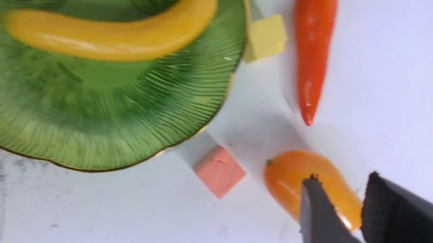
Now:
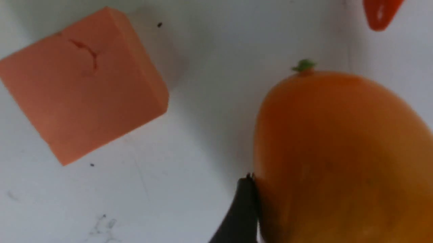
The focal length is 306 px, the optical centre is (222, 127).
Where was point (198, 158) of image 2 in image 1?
[264, 191]
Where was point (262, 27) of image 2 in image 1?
[273, 133]
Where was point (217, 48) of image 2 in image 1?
[259, 146]
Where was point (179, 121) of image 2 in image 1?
[252, 178]
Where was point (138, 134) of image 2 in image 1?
[238, 187]
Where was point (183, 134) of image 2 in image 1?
[255, 183]
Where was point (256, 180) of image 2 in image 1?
on the gripper
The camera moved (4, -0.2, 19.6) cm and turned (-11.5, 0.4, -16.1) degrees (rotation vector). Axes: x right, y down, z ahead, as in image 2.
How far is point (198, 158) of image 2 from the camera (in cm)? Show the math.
Same point in image 1: (264, 191)
Lens distortion: small
With the camera's turn undone = (264, 191) rotated by (11.5, -0.4, 16.1) degrees = (250, 138)
Disparity in x = 250 - 198 = 52 px
Pixels from centre = 250 - 222 = 28 px
Depth = (focal length * move right - pixels from centre * move ahead) / disparity = (306 * 4 - 28 * 19.6) / 52 = (1224 - 548.8) / 52 = 675.2 / 52 = 13.0 cm
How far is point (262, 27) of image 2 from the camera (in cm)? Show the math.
Same point in image 1: (273, 133)
Lens distortion: small
With the camera's turn undone = (273, 133) rotated by (11.5, -0.4, 16.1) degrees = (276, 86)
Disparity in y = 86 - 27 = 59 px
Pixels from centre = 86 - 127 = -41 px
Depth = (focal length * move down - pixels from centre * move ahead) / disparity = (306 * (-0.2) - (-41) * 19.6) / 59 = (-61.2 - (-803.6)) / 59 = 742.4 / 59 = 12.6 cm
